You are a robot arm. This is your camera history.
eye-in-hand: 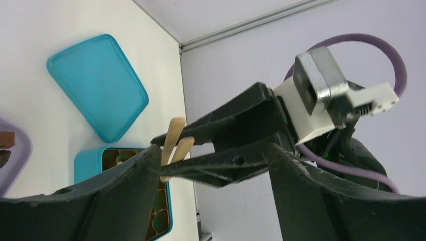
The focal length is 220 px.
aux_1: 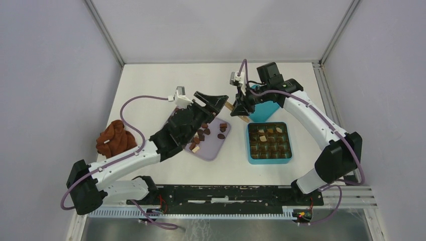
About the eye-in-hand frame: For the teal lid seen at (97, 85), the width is 18.9 centimetres.
